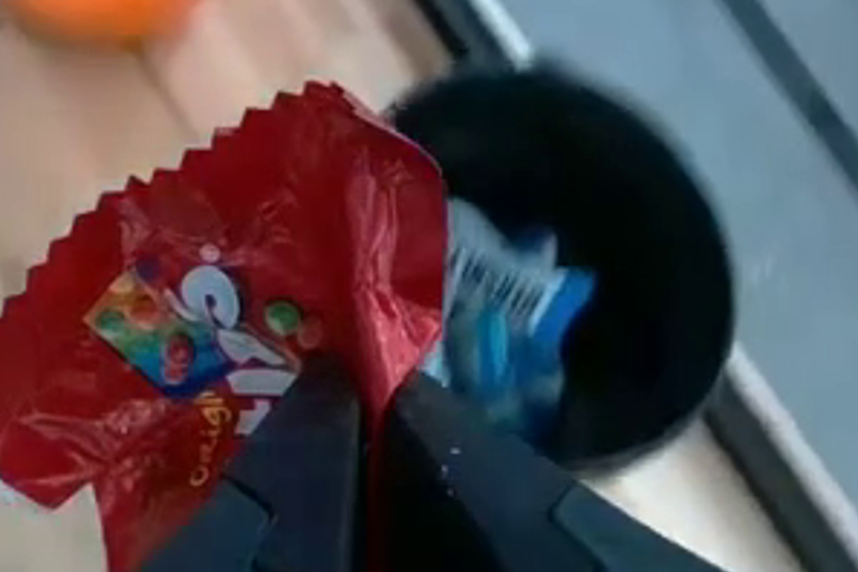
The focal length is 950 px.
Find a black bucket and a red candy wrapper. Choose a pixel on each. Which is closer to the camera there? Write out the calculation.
Black bucket: pixel (556, 160), depth ≈ 37.3 cm
Red candy wrapper: pixel (255, 261), depth ≈ 11.6 cm
Comparison: 11.6 < 37.3
Answer: red candy wrapper
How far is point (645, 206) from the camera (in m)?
0.358
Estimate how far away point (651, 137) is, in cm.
34.6
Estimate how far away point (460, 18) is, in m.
0.460
